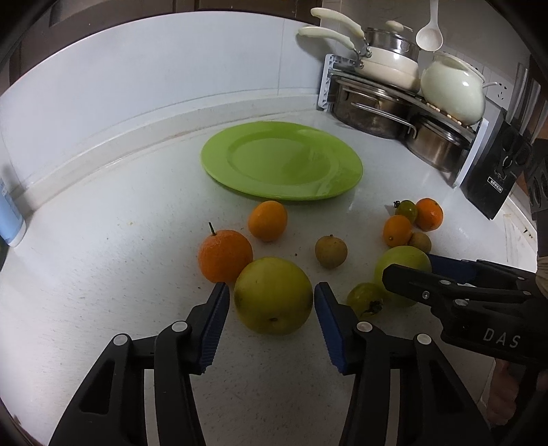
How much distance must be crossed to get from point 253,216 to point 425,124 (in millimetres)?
440

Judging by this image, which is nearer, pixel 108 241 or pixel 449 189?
pixel 108 241

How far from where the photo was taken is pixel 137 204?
211 millimetres

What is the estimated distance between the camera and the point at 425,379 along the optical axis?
0.04 meters

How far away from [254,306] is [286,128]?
1.040ft

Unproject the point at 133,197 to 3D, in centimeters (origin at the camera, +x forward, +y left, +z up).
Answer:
(22.0, 17.4, 4.4)

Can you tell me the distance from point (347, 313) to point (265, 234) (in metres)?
0.10

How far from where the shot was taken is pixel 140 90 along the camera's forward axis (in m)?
0.24

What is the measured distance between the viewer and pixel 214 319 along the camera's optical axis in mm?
86

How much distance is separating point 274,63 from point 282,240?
0.41 metres

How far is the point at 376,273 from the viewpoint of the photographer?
145 mm

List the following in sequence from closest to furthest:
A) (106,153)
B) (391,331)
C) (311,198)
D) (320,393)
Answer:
(320,393) < (391,331) < (311,198) < (106,153)

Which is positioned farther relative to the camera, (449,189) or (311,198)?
(449,189)

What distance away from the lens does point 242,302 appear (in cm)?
11.2

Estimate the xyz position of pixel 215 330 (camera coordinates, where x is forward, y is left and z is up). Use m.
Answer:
(0.086, 0.025, -0.044)

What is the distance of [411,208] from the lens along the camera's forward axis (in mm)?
203

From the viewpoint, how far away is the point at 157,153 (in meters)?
0.29

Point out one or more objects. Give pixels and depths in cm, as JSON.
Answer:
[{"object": "worktop", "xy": [103, 240], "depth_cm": 17.3}, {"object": "yellow-green fruit", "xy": [273, 296], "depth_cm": 10.9}]
